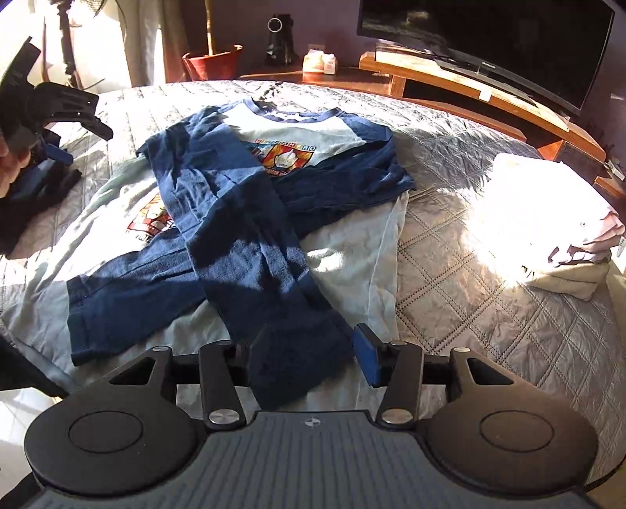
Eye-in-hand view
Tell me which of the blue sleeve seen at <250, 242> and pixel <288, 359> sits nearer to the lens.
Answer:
Pixel <288, 359>.
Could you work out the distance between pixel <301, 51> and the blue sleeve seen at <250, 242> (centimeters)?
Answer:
123.2 centimetres.
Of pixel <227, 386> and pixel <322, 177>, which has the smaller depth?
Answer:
Pixel <227, 386>.
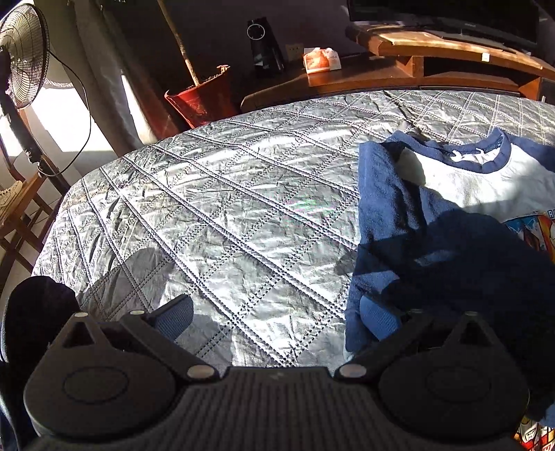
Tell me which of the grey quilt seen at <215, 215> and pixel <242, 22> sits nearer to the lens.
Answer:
The grey quilt seen at <215, 215>.
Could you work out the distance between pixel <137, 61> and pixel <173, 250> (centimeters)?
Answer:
92.4 centimetres.
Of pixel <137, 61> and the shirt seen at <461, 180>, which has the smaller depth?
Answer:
The shirt seen at <461, 180>.
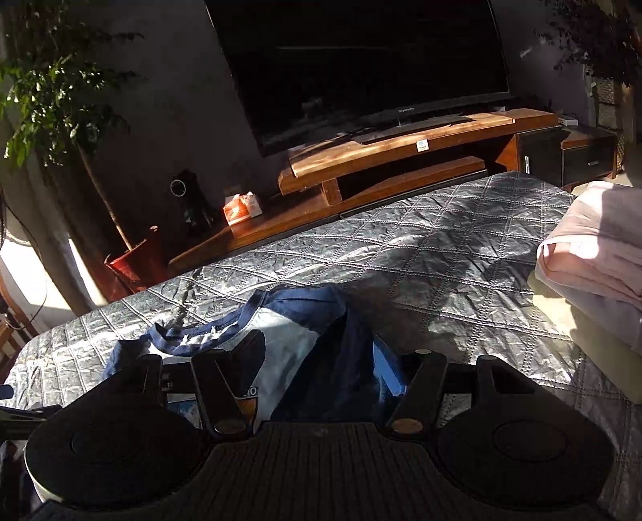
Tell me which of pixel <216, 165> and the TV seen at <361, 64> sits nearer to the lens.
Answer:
The TV seen at <361, 64>.
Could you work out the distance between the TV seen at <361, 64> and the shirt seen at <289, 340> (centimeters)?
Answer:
95.9 centimetres.
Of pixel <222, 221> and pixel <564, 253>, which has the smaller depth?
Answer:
Pixel <564, 253>.
